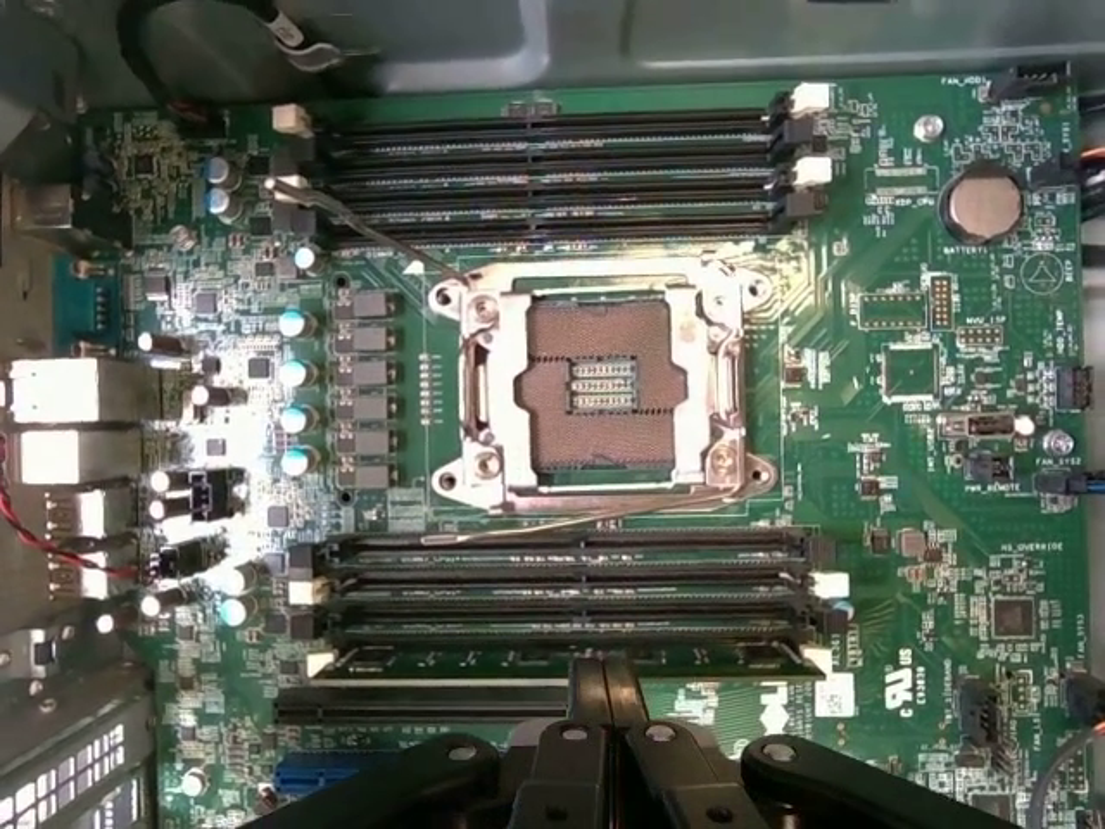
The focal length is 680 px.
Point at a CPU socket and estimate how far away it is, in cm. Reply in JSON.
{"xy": [599, 370], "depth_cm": 20.6}
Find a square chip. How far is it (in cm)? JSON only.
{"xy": [1010, 612], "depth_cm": 20.1}
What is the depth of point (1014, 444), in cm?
20.1
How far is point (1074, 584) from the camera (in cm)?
20.1
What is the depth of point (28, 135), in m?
0.194
